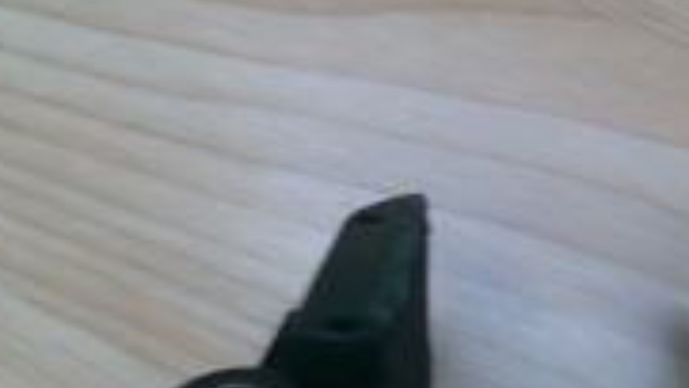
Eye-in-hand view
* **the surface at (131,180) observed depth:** 13 centimeters
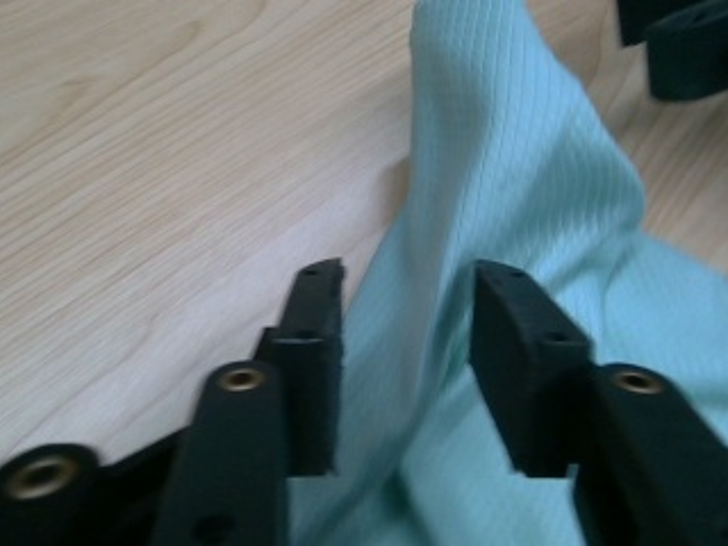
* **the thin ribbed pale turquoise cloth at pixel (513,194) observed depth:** 11 centimeters
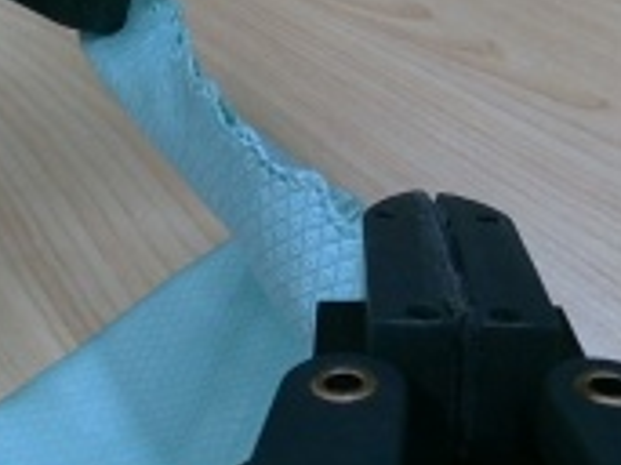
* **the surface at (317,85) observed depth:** 29 centimeters
